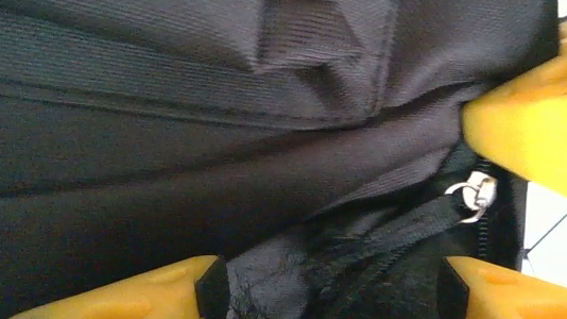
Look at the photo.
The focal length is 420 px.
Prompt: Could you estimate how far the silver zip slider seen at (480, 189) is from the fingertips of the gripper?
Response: Around 6.0cm

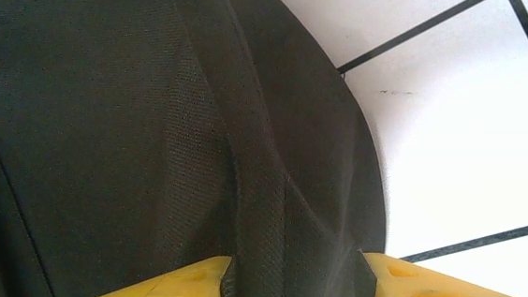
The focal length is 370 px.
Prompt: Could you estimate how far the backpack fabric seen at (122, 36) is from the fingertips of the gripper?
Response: Around 13.0cm

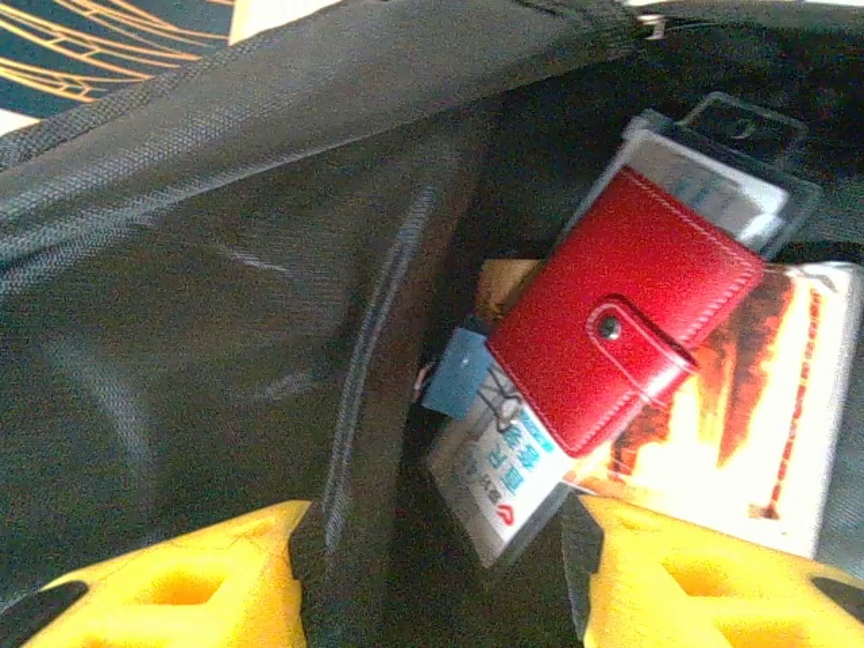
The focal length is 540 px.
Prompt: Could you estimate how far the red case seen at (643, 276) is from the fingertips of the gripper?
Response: Around 15.2cm

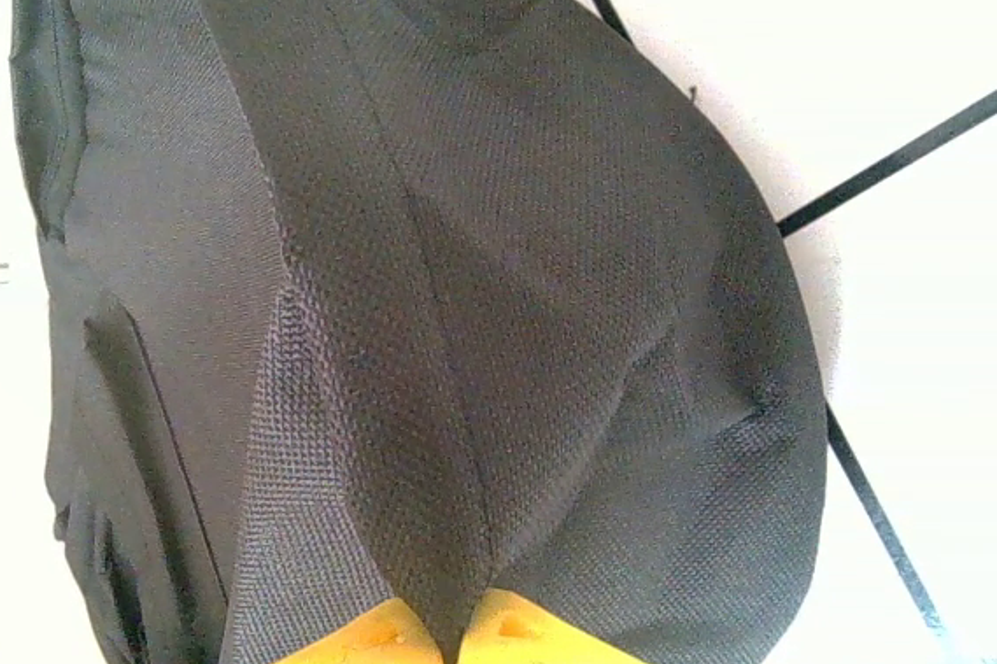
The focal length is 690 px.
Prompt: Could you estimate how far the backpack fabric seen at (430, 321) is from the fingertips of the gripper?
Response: Around 4.4cm

